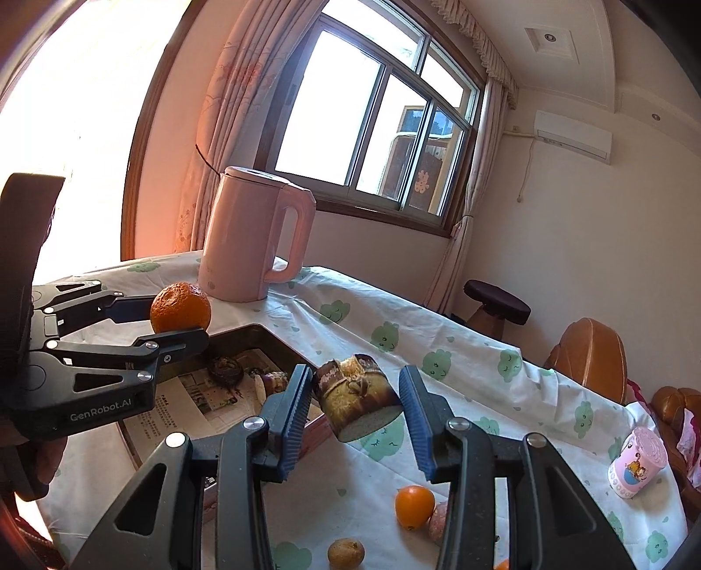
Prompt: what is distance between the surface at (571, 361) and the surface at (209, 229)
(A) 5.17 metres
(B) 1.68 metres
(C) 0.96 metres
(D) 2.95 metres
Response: B

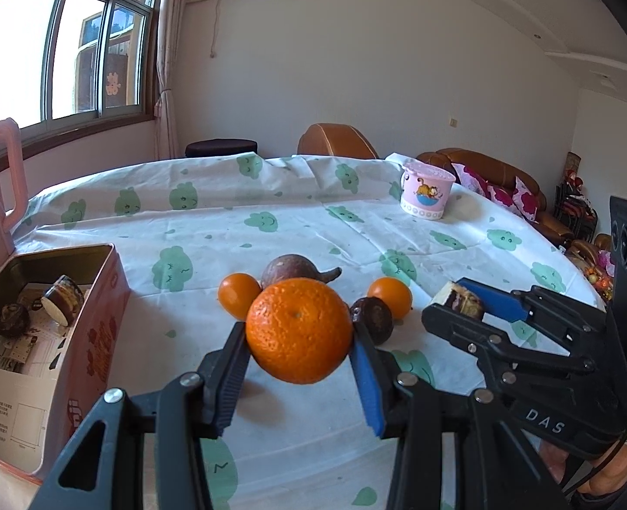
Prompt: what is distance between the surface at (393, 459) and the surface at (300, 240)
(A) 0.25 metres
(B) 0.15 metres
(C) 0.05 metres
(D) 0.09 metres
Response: A

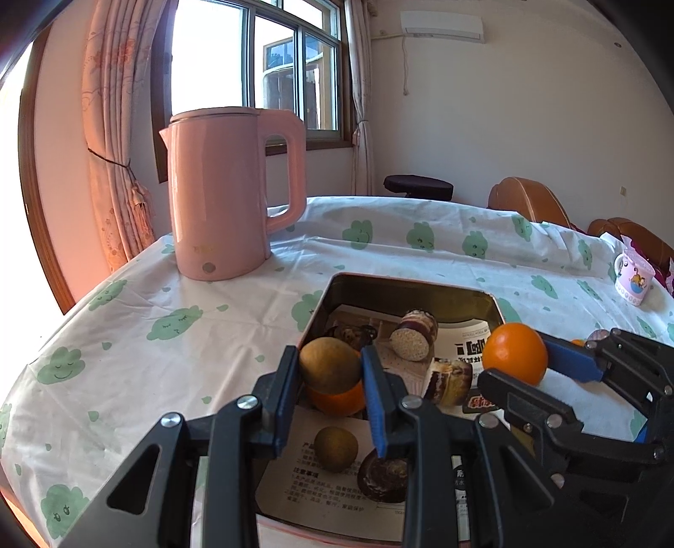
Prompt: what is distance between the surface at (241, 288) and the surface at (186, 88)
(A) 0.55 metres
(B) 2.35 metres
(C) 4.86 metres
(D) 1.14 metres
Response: D

